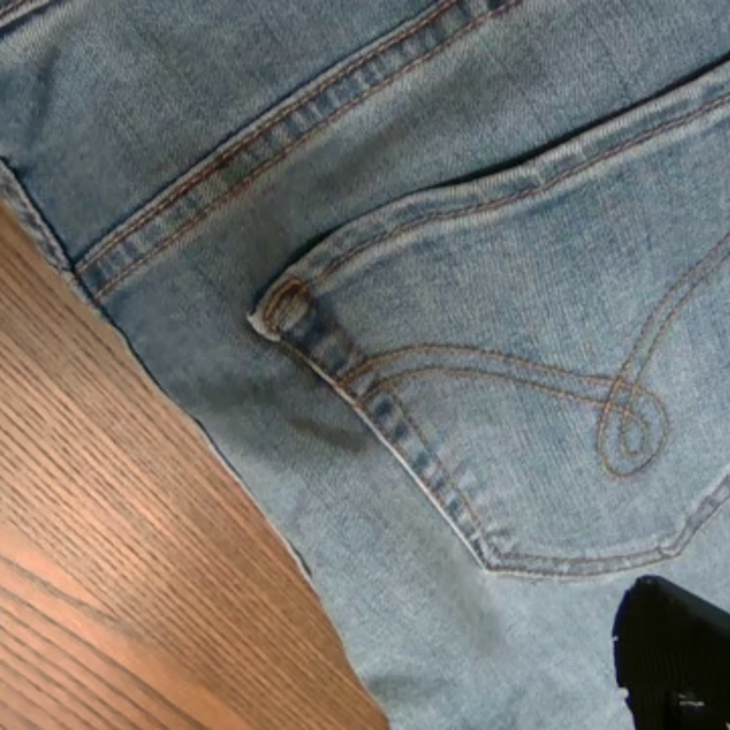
The lateral move that lines the hand up with the jeans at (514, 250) is 2.3 inches right.
In the gripper's forward direction, the gap from the tips to the jeans measures 4.5 inches.
From the hand camera's perspective, the jeans are offset from the gripper centerline by 0.8 inches up.
